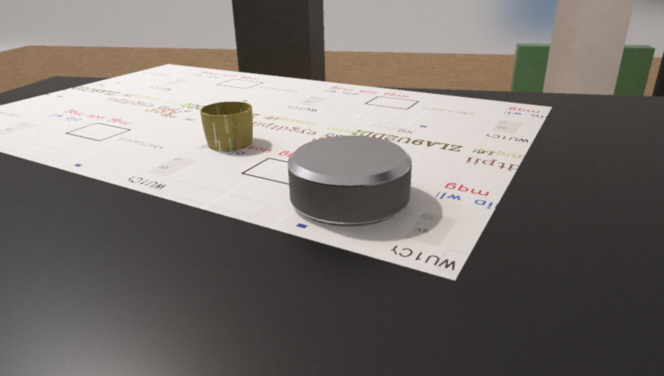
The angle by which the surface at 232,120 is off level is 89°.
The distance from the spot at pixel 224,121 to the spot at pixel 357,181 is 177 millimetres.
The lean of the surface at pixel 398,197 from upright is 0°.
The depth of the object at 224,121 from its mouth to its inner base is 28 millimetres.
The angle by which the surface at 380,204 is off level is 90°.
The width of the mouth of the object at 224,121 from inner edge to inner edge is 44 millimetres.
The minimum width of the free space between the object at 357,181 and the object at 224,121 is 97 millimetres.
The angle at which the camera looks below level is 25°.
